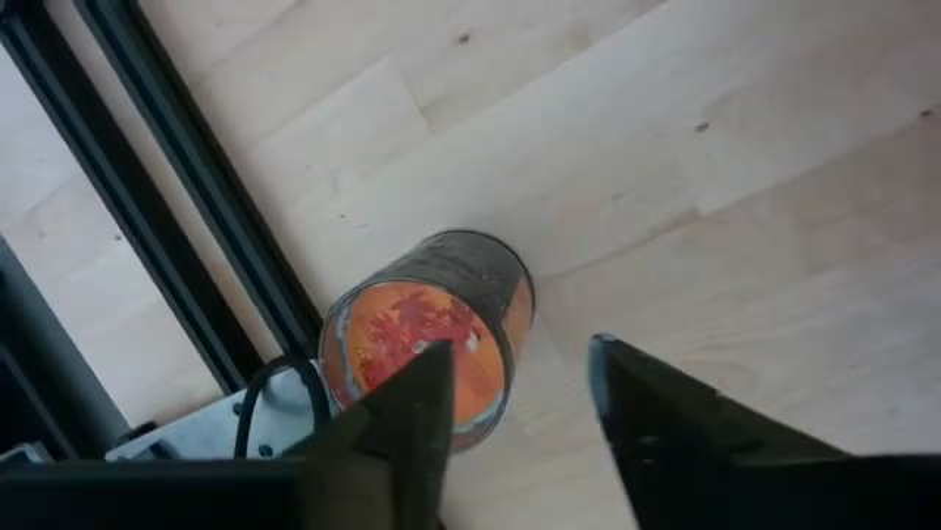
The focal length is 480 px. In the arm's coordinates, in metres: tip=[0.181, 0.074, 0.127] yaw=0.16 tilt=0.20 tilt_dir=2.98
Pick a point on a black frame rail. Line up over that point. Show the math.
Black frame rail: pixel (34, 41)
Where the gripper would land: (546, 235)
Offset right in the picture ≈ -0.265 m
Offset up in the picture ≈ 0.093 m
Picture right, in the arm's axes = (cos(yaw), sin(yaw)) = (cos(0.16), sin(0.16)) = (0.987, 0.159)
Picture up, in the arm's axes = (-sin(yaw), cos(yaw)) = (-0.159, 0.987)
Move = offset right * picture right + offset up * picture up = -0.265 * (0.987, 0.159) + 0.093 * (-0.159, 0.987) = (-0.276, 0.050) m
Target = tip + move = (0.181, 0.074) + (-0.276, 0.050) = (-0.095, 0.124) m
Distance to move = sqrt((-0.276)^2 + 0.050^2) = 0.280 m
Lined up before moving (within 0.02 m)? 0.280 >= 0.02, so no
